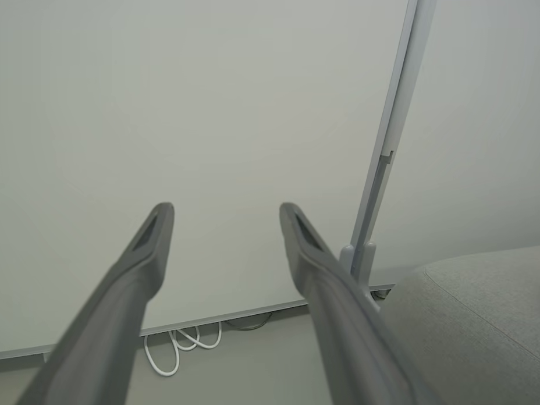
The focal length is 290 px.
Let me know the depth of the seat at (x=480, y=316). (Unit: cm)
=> The depth is 45.5 cm.
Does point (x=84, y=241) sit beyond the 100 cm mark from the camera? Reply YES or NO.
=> NO.
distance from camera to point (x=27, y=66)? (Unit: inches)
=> Looks like 14.7 in.
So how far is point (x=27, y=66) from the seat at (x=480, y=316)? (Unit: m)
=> It comes to 0.781 m.
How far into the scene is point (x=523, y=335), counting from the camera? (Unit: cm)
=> I'd say 41.2 cm.
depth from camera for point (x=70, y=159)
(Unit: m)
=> 0.446 m or so.
